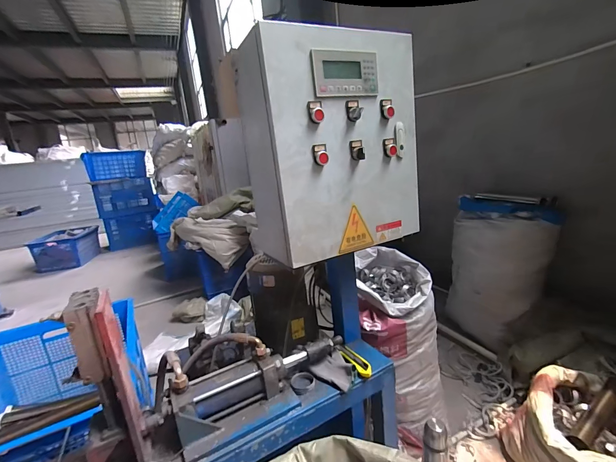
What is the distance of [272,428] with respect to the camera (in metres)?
0.676

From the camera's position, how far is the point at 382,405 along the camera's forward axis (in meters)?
0.842

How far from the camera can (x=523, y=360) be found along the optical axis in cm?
137.8

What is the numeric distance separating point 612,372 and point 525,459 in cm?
46.6

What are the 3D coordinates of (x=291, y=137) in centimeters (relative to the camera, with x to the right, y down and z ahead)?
(-3.5, -19.5, 65.1)

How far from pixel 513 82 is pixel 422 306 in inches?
50.26

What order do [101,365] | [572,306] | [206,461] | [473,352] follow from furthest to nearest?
[473,352], [572,306], [206,461], [101,365]

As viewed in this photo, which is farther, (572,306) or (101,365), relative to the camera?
(572,306)

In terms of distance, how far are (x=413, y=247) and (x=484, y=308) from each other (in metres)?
0.575

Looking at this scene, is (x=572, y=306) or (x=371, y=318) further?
(x=572, y=306)

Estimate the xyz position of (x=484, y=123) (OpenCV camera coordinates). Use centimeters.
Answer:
(97.1, -58.9, 171.1)

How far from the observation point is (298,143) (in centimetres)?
66.1

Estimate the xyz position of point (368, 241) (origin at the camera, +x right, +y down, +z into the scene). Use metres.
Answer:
(0.154, 0.028, 0.796)

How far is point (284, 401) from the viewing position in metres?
0.719

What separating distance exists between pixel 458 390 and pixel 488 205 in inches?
35.64

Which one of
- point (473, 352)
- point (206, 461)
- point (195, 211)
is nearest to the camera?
point (206, 461)

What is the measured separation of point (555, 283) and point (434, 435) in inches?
42.93

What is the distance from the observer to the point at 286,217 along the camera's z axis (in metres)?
0.675

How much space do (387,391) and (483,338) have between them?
107.6cm

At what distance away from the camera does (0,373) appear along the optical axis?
129.4cm

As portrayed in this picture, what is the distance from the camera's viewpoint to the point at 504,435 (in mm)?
1112

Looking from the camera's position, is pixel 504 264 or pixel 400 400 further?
pixel 504 264

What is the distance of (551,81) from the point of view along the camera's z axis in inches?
57.67
